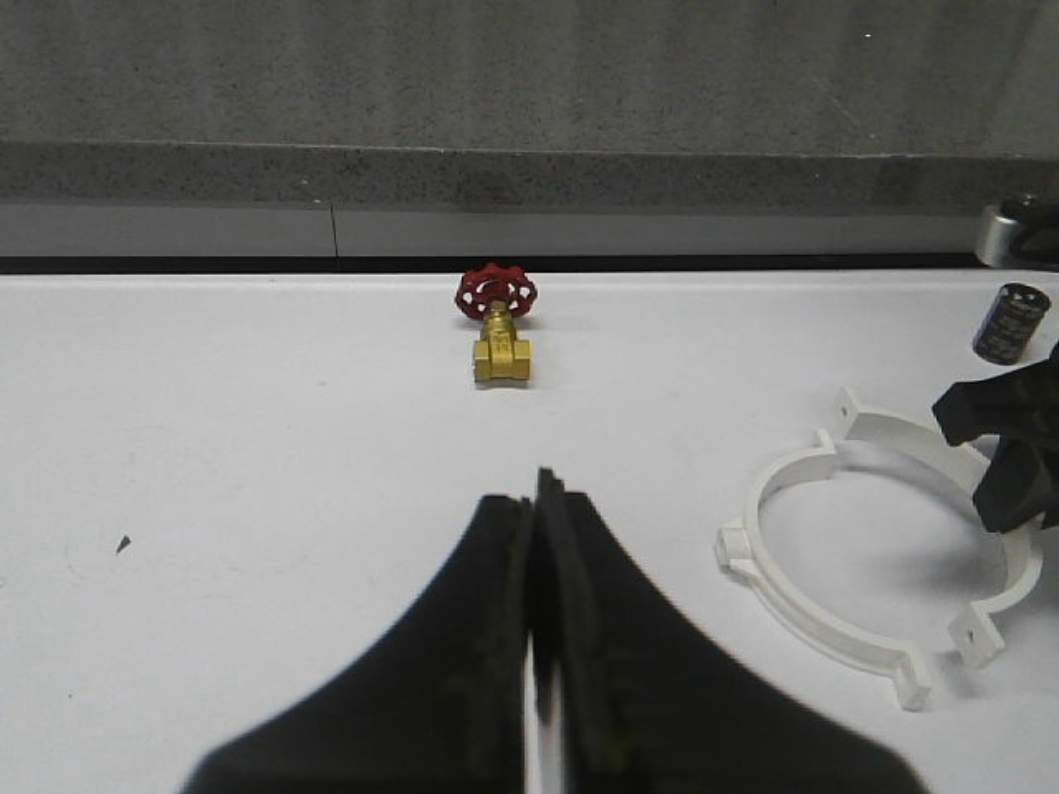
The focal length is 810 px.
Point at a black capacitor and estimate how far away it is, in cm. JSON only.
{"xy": [1020, 305], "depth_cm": 50.7}
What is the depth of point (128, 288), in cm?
54.5
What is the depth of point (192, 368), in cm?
48.7
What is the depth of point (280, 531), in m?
0.398
